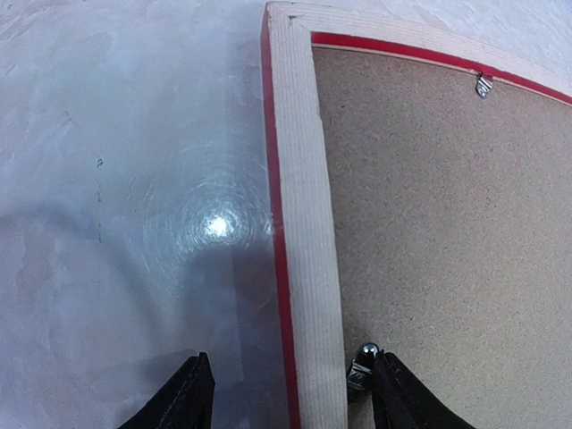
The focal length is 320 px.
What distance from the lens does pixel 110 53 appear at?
0.355ft

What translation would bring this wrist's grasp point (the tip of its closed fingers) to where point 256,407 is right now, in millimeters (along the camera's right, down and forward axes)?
(-12, 18, 4)

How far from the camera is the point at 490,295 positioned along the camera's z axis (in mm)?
123

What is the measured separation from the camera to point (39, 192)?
95 millimetres

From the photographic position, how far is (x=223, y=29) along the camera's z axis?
4.68 inches

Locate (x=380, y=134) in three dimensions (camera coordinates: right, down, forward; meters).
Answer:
(0.038, -0.033, 0.123)

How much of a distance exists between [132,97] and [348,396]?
0.452 feet

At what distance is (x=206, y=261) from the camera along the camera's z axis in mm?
104

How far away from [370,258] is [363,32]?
0.09 meters

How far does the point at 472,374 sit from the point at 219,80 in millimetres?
168

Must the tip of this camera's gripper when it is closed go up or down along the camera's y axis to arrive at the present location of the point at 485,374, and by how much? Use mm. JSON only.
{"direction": "down", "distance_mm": 25}

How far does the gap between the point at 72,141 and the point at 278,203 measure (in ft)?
0.27

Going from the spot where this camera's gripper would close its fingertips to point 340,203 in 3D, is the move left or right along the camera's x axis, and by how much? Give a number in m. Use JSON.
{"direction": "right", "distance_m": 0.018}

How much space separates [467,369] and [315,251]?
0.10 meters

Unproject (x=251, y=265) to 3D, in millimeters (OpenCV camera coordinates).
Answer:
(-12, 17, 106)

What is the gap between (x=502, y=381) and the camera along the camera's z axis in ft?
0.38

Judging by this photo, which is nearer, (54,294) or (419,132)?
(54,294)

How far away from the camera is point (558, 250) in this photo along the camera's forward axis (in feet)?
0.45

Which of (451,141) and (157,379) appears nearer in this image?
(157,379)

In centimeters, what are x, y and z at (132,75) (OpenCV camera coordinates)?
(-6.2, -5.6, 10.8)

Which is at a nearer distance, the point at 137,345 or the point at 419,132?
the point at 137,345

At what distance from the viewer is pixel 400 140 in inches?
4.92

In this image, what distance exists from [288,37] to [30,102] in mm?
112

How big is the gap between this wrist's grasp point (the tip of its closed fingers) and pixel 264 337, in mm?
15

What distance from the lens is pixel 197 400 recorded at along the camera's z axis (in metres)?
0.08
